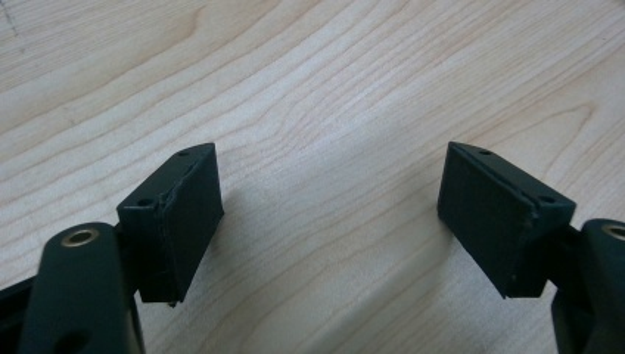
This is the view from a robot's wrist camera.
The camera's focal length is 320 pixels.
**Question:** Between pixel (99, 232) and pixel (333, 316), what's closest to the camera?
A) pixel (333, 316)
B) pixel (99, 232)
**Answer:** B

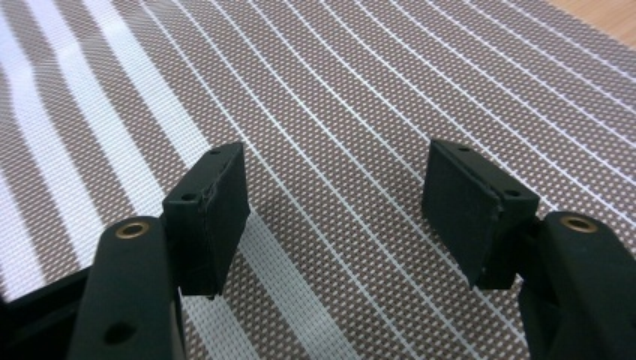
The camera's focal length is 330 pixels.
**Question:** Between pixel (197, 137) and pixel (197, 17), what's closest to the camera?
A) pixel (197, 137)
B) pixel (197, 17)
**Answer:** A

